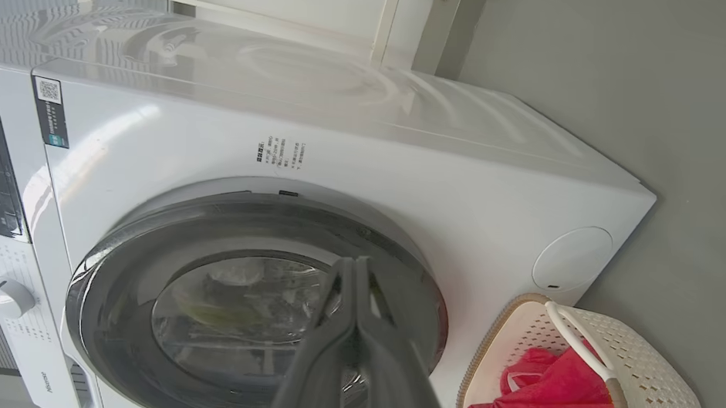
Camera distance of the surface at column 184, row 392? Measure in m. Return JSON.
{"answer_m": 0.525}
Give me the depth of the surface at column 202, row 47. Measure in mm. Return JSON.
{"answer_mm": 492}
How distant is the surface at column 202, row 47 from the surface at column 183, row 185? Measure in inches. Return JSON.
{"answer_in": 9.0}
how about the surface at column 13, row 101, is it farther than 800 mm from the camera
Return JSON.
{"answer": false}
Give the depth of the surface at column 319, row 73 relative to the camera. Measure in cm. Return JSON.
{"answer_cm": 51.7}
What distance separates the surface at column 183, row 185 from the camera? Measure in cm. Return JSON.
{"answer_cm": 37.0}
